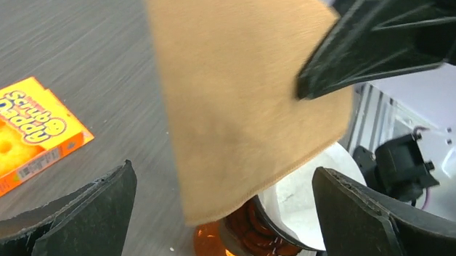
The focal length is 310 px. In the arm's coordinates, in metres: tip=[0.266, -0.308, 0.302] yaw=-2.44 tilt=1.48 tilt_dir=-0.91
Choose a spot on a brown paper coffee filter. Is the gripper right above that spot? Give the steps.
Brown paper coffee filter: pixel (239, 25)
Where the gripper would land: (225, 172)
Error right in the picture ≈ -0.018 m, ignoring height (the point only appears right of the landing spot because of the viewpoint)
Error up in the picture ≈ 0.023 m
Picture right, in the arm's axes = (cos(yaw), sin(yaw)) = (cos(-2.44), sin(-2.44)) = (-0.764, -0.645)
Picture up, in the arm's axes = (-sin(yaw), cos(yaw)) = (0.645, -0.764)
Move = error right × picture right + error up × picture up = -0.018 × (-0.764, -0.645) + 0.023 × (0.645, -0.764) = (0.029, -0.006) m
Goal = tip + move = (0.266, -0.308) + (0.029, -0.006) = (0.295, -0.314) m
Distance to move = √(0.029² + (-0.006)²) = 0.030 m
Lined up (within 0.02 m)? 0.030 ≥ 0.02, so no
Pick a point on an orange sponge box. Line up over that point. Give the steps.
Orange sponge box: pixel (2, 136)
Where the gripper would land: (225, 172)
Error right in the picture ≈ -0.186 m
Error up in the picture ≈ 0.131 m
Picture right, in the arm's axes = (cos(yaw), sin(yaw)) = (cos(-2.44), sin(-2.44)) = (-0.764, -0.645)
Picture up, in the arm's axes = (-sin(yaw), cos(yaw)) = (0.645, -0.764)
Move = error right × picture right + error up × picture up = -0.186 × (-0.764, -0.645) + 0.131 × (0.645, -0.764) = (0.227, 0.020) m
Goal = tip + move = (0.266, -0.308) + (0.227, 0.020) = (0.493, -0.288) m
Distance to move = √(0.227² + 0.020²) = 0.228 m
Lined up before the move (within 0.02 m)? 0.228 ≥ 0.02, so no
